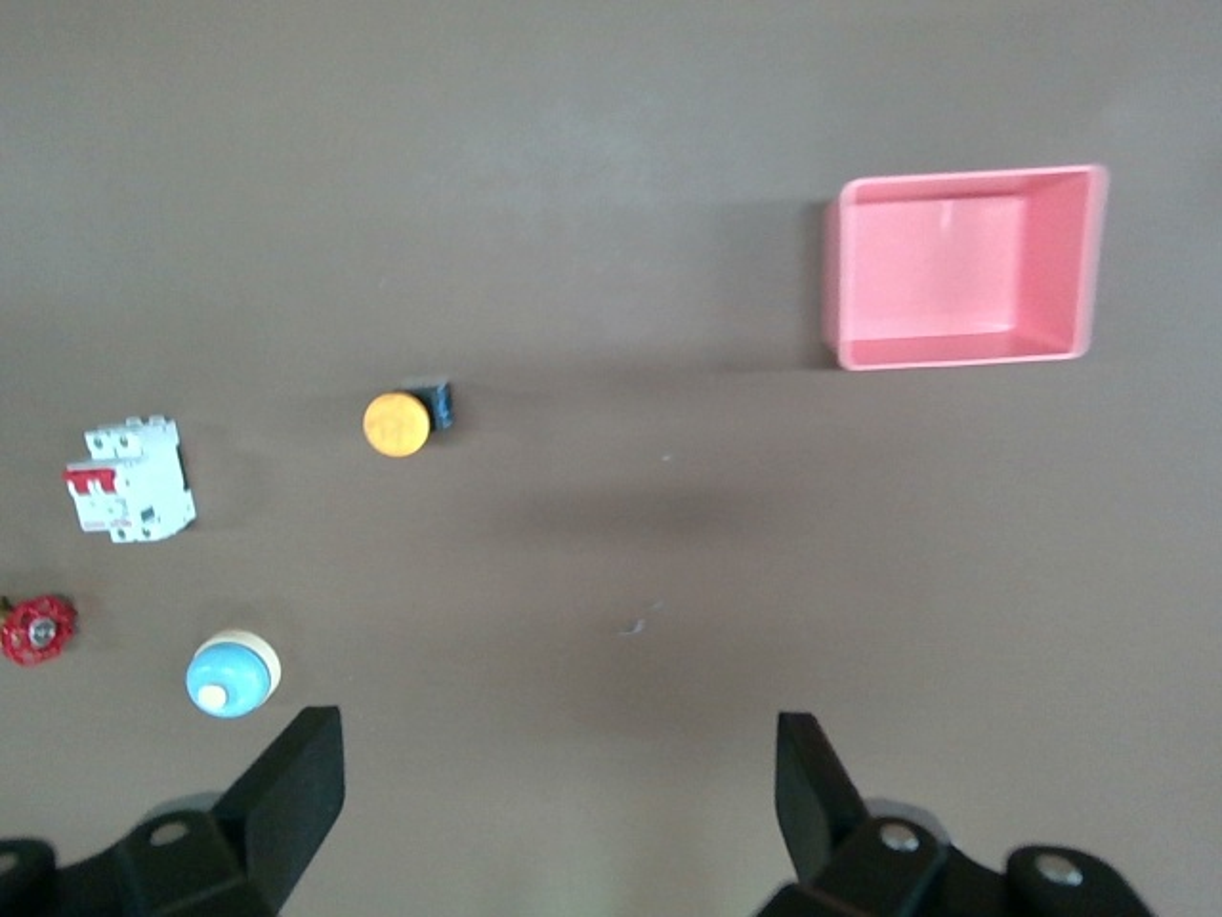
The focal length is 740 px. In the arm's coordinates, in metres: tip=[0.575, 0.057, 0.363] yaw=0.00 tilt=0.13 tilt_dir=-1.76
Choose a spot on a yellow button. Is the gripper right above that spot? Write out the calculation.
Yellow button: pixel (396, 415)
Going straight down, the gripper lands at: (606, 421)
Offset right in the image ~ -0.125 m
Offset up in the image ~ 0.020 m
Image right, in the arm's axes = (cos(yaw), sin(yaw)) = (cos(0.00), sin(0.00)) = (1.000, 0.000)
Image up, in the arm's axes = (-sin(yaw), cos(yaw)) = (0.000, 1.000)
Move = offset right * image right + offset up * image up = -0.125 * (1.000, 0.000) + 0.020 * (0.000, 1.000) = (-0.125, 0.020) m
Target = tip + move = (0.575, 0.057) + (-0.125, 0.020) = (0.450, 0.077) m
Length of the move = sqrt((-0.125)**2 + 0.020**2) = 0.127 m
Lined up (within 0.02 m)? 0.127 >= 0.02, so no
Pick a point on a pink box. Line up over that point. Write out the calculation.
Pink box: pixel (957, 268)
Going straight down, the gripper lands at: (606, 421)
Offset right in the image ~ 0.236 m
Offset up in the image ~ 0.101 m
Image right, in the arm's axes = (cos(yaw), sin(yaw)) = (cos(0.00), sin(0.00)) = (1.000, 0.000)
Image up, in the arm's axes = (-sin(yaw), cos(yaw)) = (0.000, 1.000)
Move = offset right * image right + offset up * image up = 0.236 * (1.000, 0.000) + 0.101 * (0.000, 1.000) = (0.236, 0.101) m
Target = tip + move = (0.575, 0.057) + (0.236, 0.101) = (0.811, 0.158) m
Length of the move = sqrt(0.236**2 + 0.101**2) = 0.257 m
Lined up before moving (within 0.02 m)? 0.257 >= 0.02, so no
